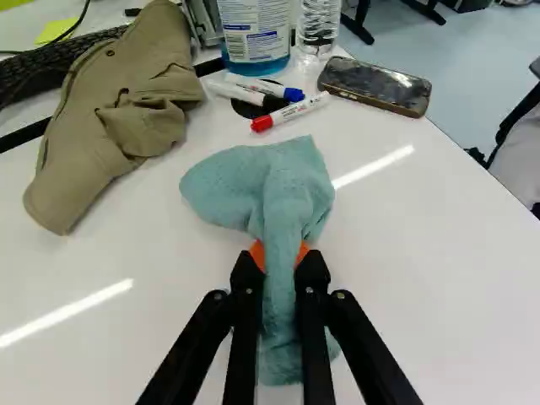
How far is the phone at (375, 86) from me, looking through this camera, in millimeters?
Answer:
Looks like 297 mm.
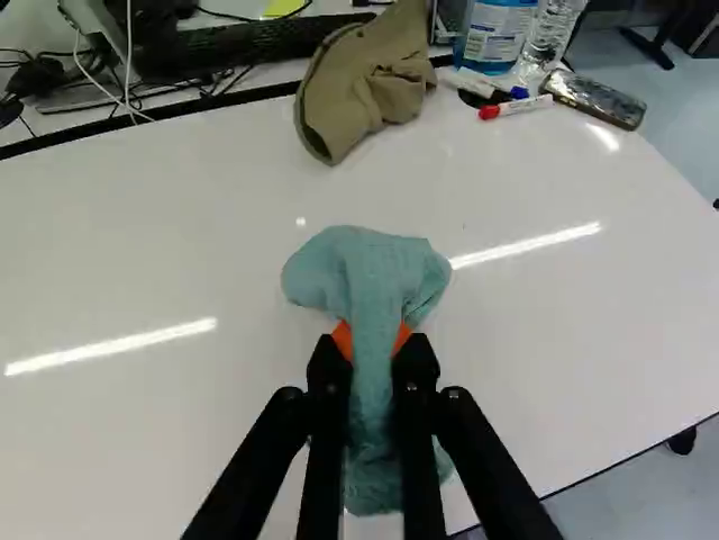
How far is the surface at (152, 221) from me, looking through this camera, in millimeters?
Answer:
Looks like 334 mm.
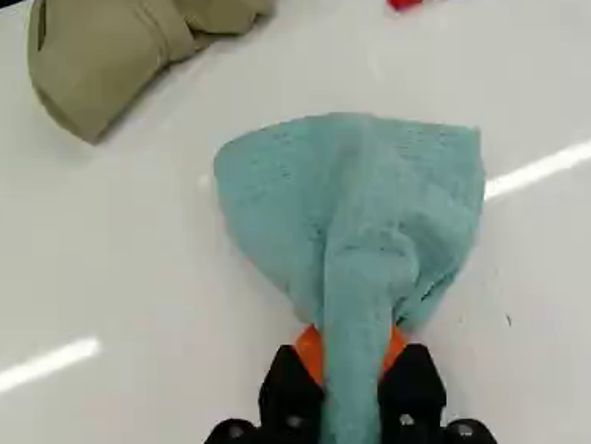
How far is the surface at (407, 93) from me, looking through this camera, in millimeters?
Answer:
Looks like 277 mm.
